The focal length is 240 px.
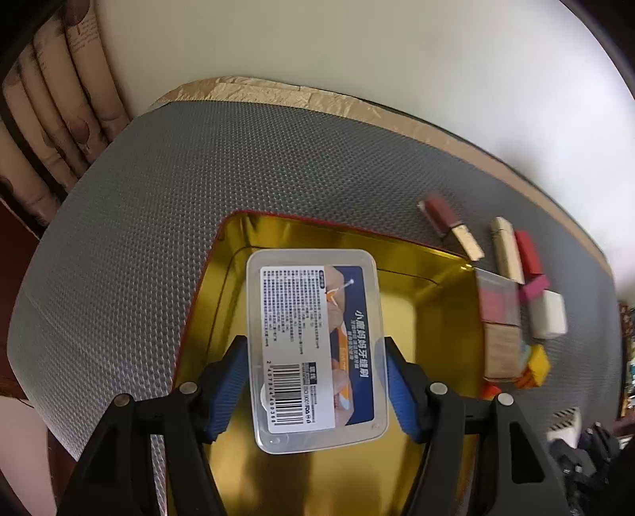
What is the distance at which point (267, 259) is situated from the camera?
0.11 meters

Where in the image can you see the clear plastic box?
(318, 345)

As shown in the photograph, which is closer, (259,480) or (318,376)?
(318,376)

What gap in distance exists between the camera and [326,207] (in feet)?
0.81

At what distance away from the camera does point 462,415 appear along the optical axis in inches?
2.28

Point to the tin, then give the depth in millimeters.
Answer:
[445, 294], 186 millimeters

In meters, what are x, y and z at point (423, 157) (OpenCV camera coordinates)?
(0.168, -0.176, 0.311)

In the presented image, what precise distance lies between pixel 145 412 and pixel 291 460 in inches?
5.25

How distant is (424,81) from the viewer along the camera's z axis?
0.28 m

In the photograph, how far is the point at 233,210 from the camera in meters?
0.23

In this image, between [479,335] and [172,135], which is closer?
[479,335]

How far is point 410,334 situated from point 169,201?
276 mm

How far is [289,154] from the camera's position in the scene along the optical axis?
27.5cm

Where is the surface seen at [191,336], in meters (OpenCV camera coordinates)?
(-0.073, 0.038, 0.132)

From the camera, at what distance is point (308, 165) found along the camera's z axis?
0.27 m

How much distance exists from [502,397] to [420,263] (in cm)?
13.1

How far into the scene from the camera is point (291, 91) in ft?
1.09

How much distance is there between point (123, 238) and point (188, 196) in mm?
88

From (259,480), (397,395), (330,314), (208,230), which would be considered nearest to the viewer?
(397,395)
